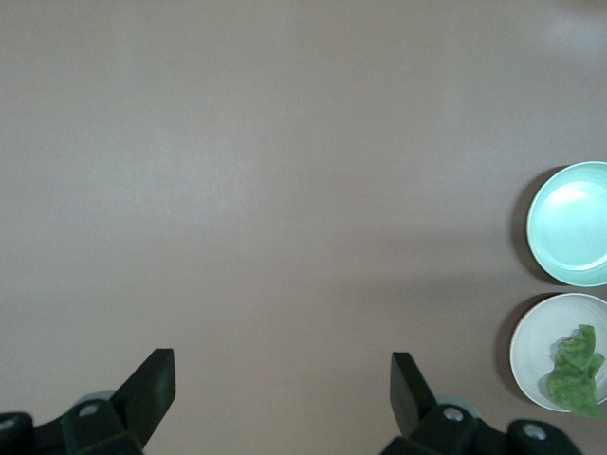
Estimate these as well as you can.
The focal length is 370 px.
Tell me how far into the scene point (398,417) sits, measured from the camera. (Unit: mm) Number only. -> 137
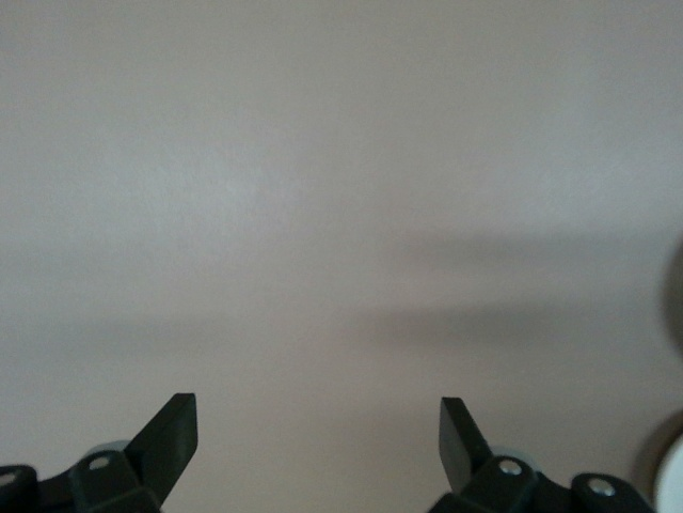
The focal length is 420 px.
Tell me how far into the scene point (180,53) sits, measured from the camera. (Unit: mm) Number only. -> 406
